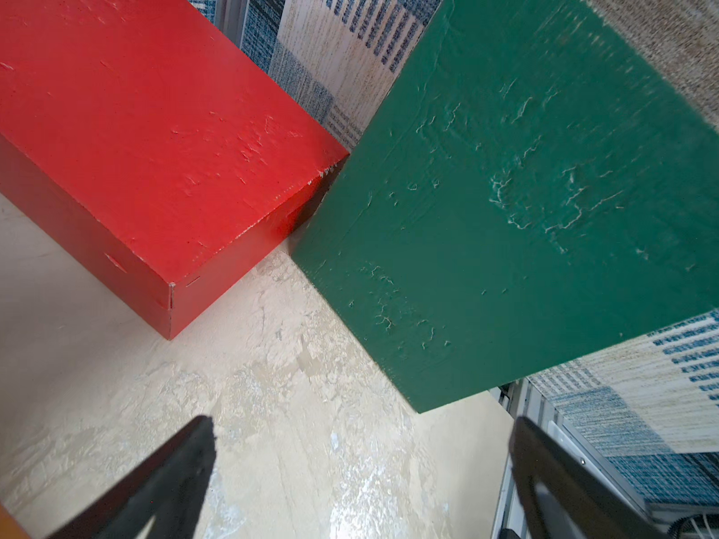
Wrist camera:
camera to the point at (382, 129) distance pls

0.253 meters

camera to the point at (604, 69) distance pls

0.161 meters

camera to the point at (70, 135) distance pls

0.213 meters

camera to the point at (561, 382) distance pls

0.474 meters

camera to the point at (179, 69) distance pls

0.291 meters

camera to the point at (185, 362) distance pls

0.285 meters

